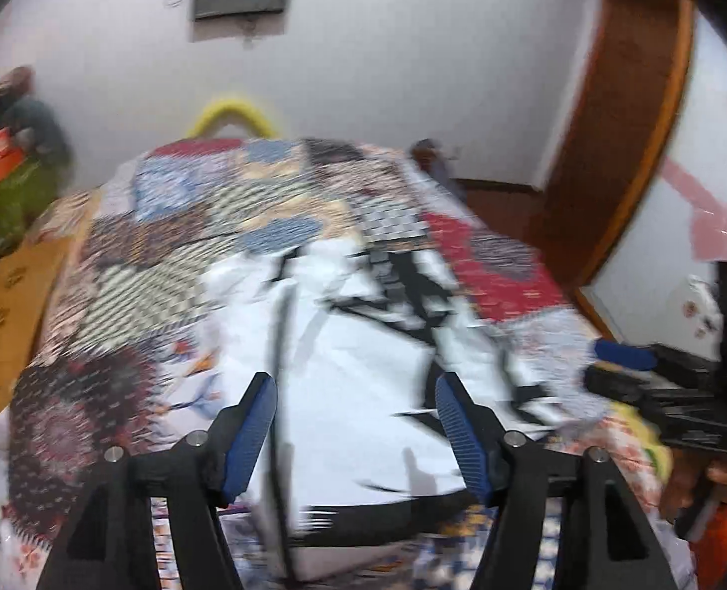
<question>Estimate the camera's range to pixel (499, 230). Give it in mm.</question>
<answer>about 1644 mm</answer>
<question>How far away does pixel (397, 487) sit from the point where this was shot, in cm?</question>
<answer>about 18.2 cm</answer>
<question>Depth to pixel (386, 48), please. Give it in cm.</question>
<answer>about 111.7 cm</answer>
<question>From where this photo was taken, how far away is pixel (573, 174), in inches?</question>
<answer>about 67.2 in</answer>
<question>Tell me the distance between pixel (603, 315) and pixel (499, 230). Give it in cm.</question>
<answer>about 78.8 cm</answer>
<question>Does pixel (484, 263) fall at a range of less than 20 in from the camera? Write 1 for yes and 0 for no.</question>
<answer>1</answer>
